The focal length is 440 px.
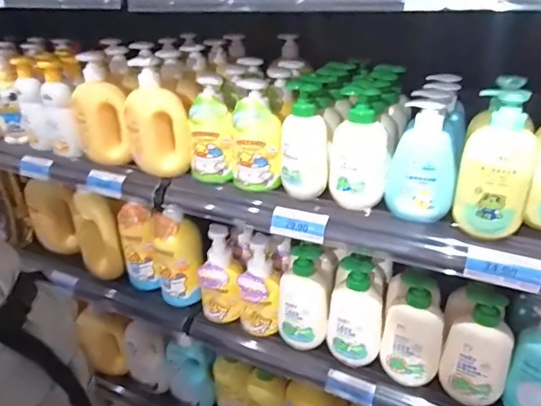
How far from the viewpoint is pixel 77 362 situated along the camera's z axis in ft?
2.384

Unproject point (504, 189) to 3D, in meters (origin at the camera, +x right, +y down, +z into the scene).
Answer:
(0.266, -0.015, 0.495)

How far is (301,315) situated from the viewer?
72.6 centimetres

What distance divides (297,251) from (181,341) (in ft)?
1.449

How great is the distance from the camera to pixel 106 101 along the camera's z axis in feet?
2.450

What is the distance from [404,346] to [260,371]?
0.388 metres

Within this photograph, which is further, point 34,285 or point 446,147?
point 34,285

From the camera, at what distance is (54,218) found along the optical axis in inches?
40.01

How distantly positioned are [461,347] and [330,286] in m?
0.221

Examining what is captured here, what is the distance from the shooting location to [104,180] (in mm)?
755

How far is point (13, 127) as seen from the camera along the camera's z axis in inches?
35.05

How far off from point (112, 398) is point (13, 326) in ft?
2.332

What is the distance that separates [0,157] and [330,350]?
2.552 ft

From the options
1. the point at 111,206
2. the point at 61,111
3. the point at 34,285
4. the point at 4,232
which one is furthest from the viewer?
the point at 4,232

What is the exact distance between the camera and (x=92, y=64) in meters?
0.741

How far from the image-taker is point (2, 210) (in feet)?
3.482

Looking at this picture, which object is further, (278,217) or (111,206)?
(111,206)

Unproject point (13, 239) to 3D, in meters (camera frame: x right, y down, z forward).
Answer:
(-0.645, 0.092, 1.093)

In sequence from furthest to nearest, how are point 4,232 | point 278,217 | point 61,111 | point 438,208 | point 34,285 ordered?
point 4,232, point 61,111, point 34,285, point 278,217, point 438,208

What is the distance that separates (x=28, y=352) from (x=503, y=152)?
690mm

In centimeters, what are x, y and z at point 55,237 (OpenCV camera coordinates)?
(-51.1, 8.2, 103.9)

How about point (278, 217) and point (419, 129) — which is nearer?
point (419, 129)

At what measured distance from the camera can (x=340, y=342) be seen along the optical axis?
718 mm
